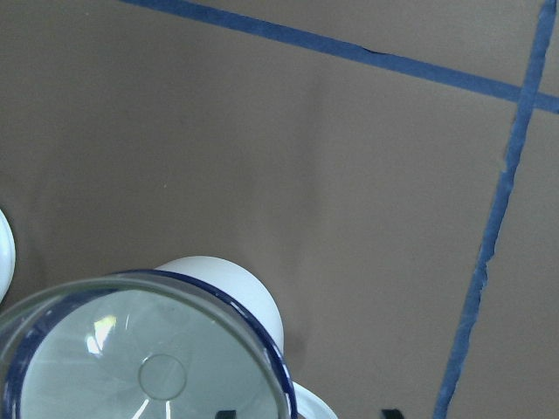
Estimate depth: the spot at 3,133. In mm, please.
Around 245 millimeters.
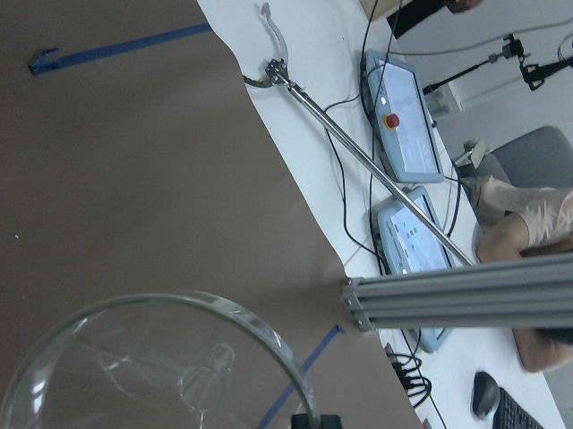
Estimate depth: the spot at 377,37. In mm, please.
Around 948 millimeters.
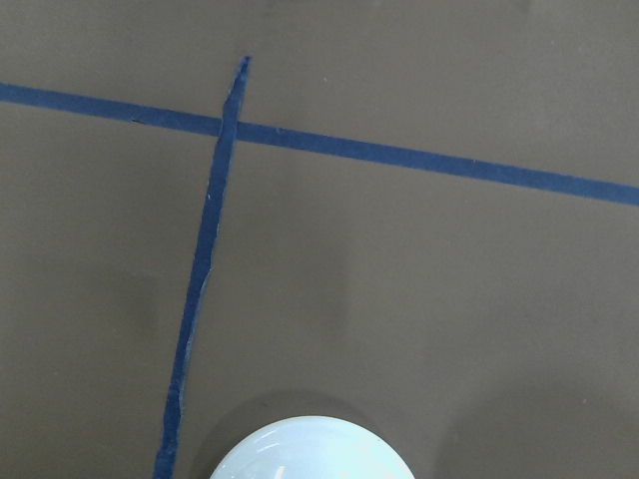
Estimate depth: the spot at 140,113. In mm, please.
Around 236 millimeters.
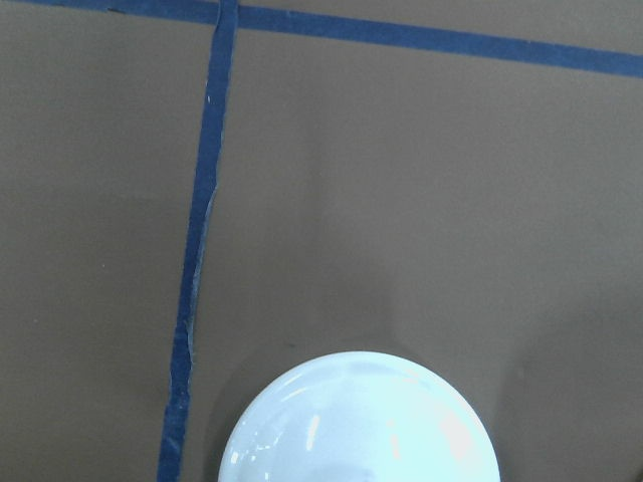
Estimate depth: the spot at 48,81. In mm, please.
Around 191 millimeters.
